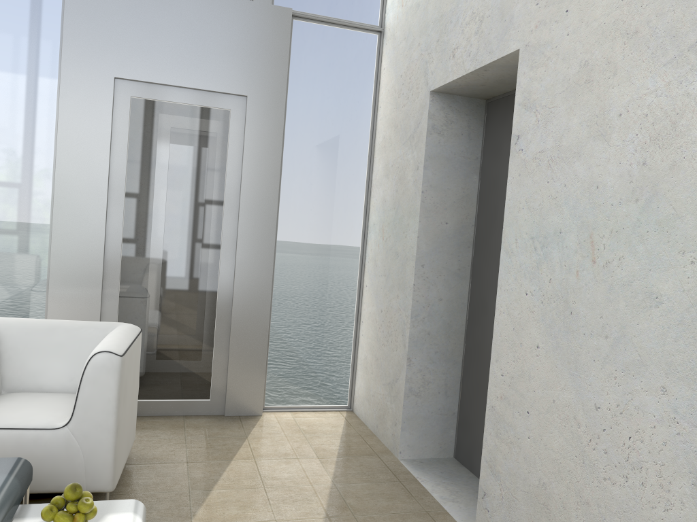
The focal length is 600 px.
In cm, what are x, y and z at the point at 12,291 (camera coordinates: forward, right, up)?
(368, -205, -18)

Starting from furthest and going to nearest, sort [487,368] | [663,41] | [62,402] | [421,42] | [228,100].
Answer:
[228,100]
[421,42]
[487,368]
[62,402]
[663,41]

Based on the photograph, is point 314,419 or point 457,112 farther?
point 314,419

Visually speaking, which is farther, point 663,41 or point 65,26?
point 65,26

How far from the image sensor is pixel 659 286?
1719 millimetres

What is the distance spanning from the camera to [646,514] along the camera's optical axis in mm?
1714

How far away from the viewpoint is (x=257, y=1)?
3.86 meters

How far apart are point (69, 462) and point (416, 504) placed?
5.17 feet

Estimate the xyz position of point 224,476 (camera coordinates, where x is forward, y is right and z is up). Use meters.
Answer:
(3.06, -0.63, -1.09)

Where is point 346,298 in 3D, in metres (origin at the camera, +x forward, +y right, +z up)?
(4.29, -0.02, -0.27)

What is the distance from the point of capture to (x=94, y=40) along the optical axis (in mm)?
3607

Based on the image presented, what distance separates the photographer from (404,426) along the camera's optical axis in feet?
11.4

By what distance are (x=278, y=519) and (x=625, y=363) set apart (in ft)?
5.36

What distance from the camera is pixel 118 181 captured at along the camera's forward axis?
146 inches

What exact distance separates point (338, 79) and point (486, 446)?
2672 millimetres

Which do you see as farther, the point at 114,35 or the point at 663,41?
the point at 114,35

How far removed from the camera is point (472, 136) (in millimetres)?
3460

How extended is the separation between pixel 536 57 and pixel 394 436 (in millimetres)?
2226

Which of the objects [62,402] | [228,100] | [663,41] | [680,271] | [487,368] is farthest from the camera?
[228,100]

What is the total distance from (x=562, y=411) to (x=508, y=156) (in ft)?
5.05

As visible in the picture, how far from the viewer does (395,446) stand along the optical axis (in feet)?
11.6

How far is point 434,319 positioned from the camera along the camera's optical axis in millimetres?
3474

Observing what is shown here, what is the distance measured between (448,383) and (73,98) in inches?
110
